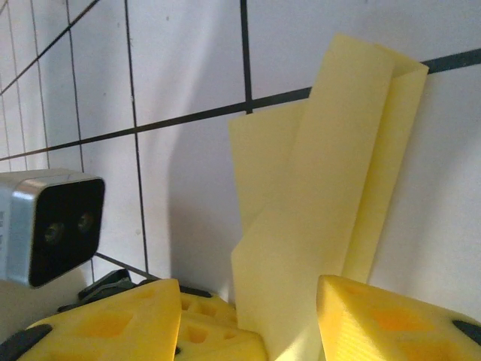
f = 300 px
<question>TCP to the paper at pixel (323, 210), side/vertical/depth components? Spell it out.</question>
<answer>right by one inch, up by one inch and forward by one inch</answer>
